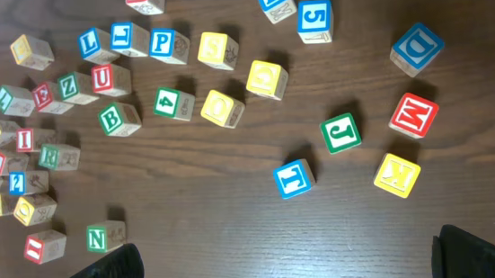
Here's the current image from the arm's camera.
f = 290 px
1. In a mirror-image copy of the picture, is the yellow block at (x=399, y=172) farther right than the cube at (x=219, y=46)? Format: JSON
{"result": "no"}
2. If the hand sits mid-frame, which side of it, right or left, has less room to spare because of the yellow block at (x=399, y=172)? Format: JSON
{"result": "right"}
